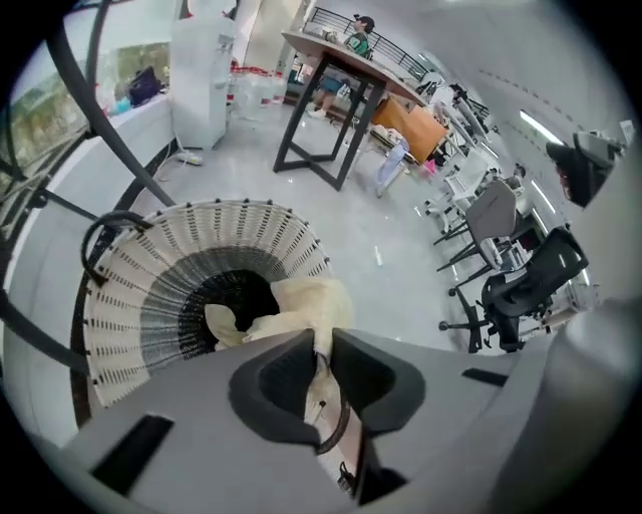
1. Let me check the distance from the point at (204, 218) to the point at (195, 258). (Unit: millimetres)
128 mm
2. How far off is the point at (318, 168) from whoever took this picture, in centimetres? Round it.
102 cm
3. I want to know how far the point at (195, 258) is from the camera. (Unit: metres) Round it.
0.28 m
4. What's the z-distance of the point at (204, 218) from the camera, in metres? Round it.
0.21 m
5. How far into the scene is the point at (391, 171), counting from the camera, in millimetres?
971 mm
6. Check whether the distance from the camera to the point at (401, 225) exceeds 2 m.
no
